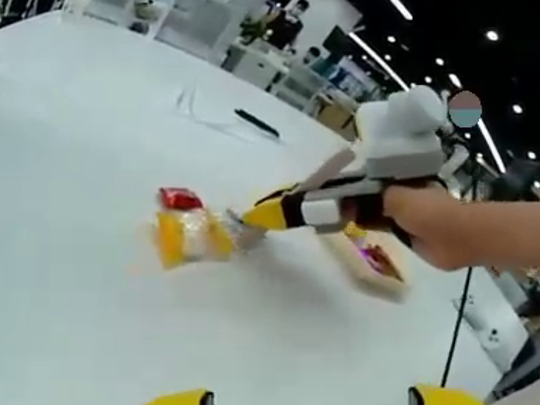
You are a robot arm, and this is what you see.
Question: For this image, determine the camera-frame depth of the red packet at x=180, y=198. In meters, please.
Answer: 0.294

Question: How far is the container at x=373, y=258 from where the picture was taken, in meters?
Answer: 0.424

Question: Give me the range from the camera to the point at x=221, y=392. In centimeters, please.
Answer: 17.1

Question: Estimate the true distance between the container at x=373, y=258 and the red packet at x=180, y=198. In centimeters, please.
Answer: 28.9

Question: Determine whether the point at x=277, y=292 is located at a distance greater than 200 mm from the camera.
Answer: Yep

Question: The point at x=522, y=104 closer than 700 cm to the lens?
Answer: Yep

